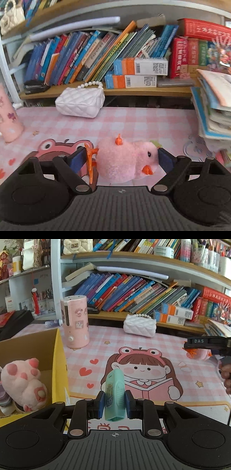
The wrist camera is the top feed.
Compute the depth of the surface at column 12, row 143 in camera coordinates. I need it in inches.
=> Maybe 11.8 in.
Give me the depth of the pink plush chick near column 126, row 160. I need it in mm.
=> About 109 mm from the camera.
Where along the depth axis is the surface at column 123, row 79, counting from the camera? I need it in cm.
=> That's 36.2 cm.
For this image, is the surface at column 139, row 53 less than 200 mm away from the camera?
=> Nope.
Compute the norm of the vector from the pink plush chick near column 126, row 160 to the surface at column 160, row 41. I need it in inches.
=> 14.1 in or so.
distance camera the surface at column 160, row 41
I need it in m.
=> The surface at column 160, row 41 sits about 0.328 m away.
